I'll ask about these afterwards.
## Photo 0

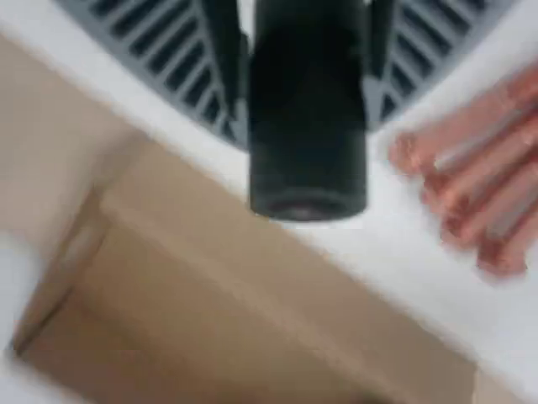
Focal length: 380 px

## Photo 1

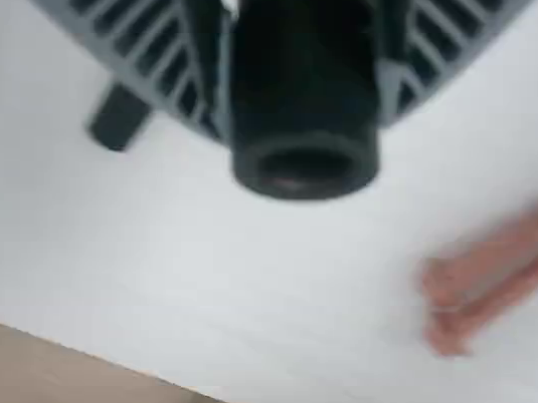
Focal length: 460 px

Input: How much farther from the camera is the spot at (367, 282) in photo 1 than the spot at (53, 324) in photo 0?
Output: 0.042 m
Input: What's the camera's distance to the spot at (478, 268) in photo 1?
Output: about 0.312 m
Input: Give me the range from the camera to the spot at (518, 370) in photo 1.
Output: about 0.280 m
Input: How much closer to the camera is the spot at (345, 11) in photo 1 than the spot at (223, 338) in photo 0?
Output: 0.200 m
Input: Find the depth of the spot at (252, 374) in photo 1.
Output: about 0.294 m
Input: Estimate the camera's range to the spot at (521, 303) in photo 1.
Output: about 0.299 m
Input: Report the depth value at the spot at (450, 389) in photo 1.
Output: about 0.279 m
